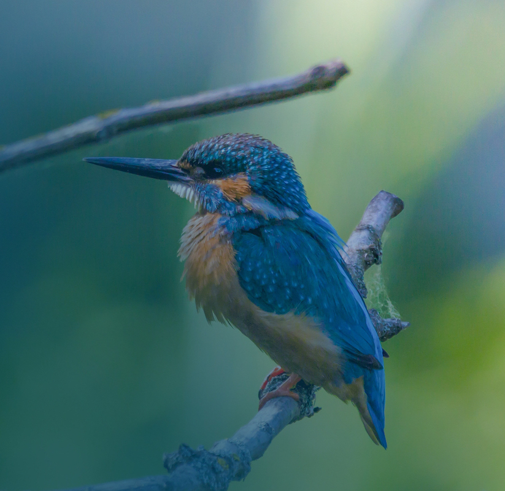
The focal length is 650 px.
[request] Find the distance between the kingfisher and the camera. Report lengths in inches. Just the number.
[reply] 9.0
[request] Give me the depth of the spot at (373, 61). Report lengths in inches. Just the number.
[reply] 10.3
[request] What's the distance to the spot at (340, 301) from the camera position? Report lengths in inches. Just the number.
[reply] 9.3
